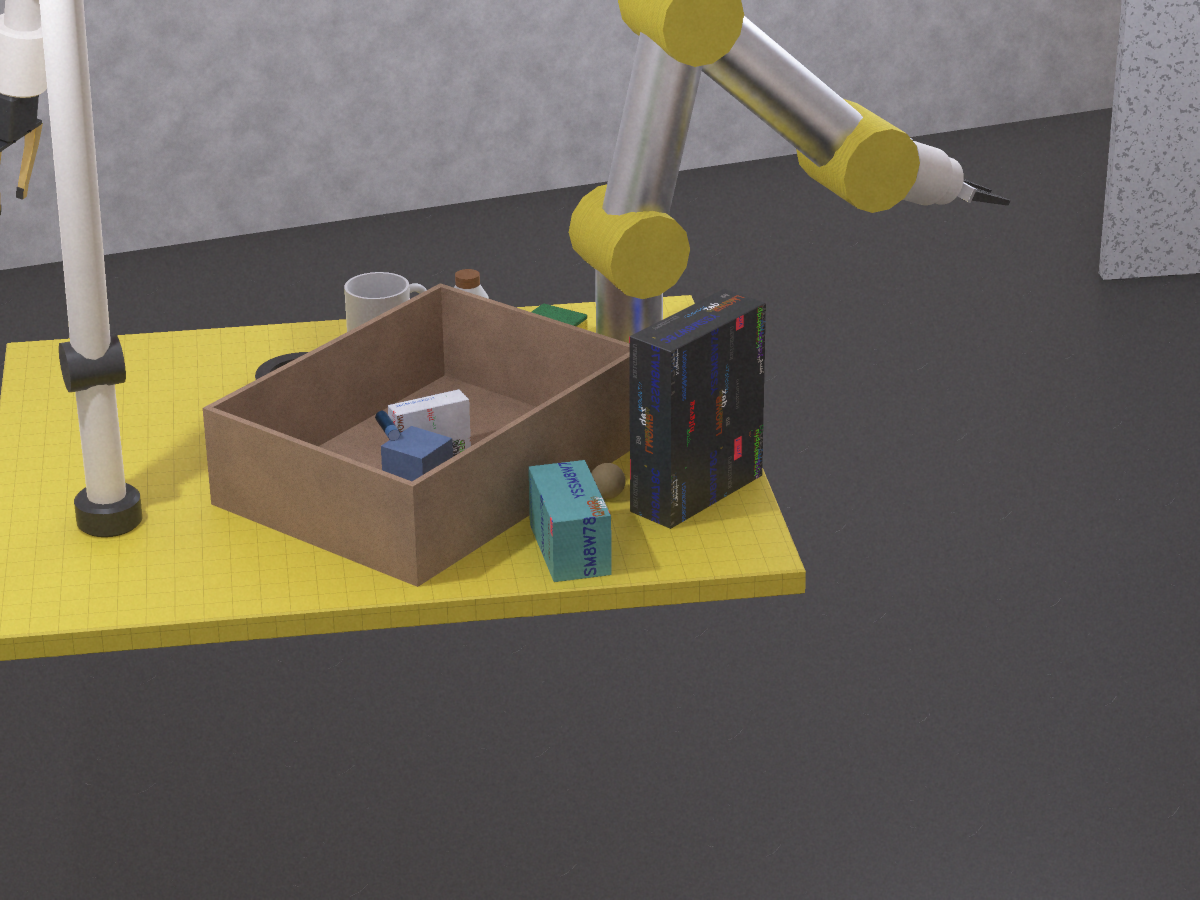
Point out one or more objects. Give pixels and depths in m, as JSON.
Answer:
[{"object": "ball", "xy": [609, 480], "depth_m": 2.949}, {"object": "box", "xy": [570, 521], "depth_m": 2.787}]

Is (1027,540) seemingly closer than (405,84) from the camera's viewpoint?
Yes

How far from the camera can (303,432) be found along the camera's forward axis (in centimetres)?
305.5

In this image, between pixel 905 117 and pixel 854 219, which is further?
pixel 905 117

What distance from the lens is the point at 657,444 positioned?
287.8 centimetres

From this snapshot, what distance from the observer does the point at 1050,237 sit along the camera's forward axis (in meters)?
5.84

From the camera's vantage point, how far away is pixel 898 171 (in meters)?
3.17

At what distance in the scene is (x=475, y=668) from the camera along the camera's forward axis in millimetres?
4344

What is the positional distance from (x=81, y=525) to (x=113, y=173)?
294.3 centimetres

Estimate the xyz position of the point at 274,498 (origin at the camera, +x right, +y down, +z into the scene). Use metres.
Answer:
(-0.351, 0.052, 2.900)

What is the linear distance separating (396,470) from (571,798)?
46.64 inches

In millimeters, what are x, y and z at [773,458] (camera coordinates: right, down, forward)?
(320, 16, 4964)

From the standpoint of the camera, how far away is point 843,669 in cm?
433.0

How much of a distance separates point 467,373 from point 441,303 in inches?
3.55

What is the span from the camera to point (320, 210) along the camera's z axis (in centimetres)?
593.9

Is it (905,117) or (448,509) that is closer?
(448,509)

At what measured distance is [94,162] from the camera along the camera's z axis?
2.71 meters

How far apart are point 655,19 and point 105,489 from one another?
0.80 m
